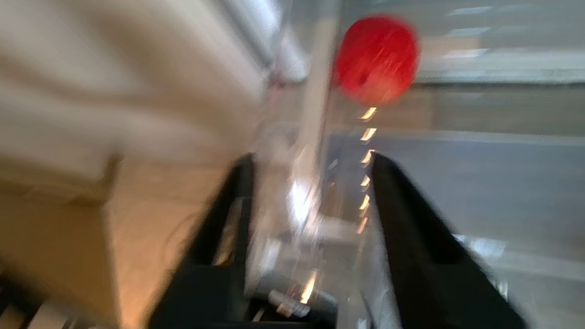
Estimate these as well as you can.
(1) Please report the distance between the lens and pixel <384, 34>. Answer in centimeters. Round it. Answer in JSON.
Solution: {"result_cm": 30}
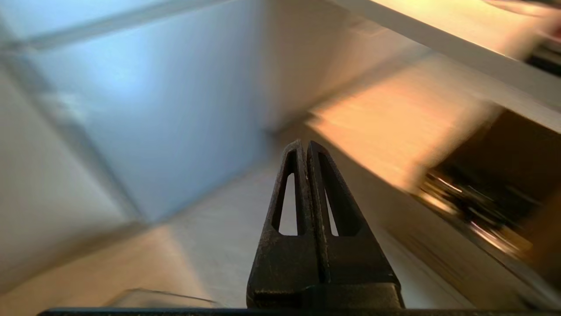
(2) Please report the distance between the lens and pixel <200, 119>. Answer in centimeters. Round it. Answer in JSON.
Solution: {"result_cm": 96}
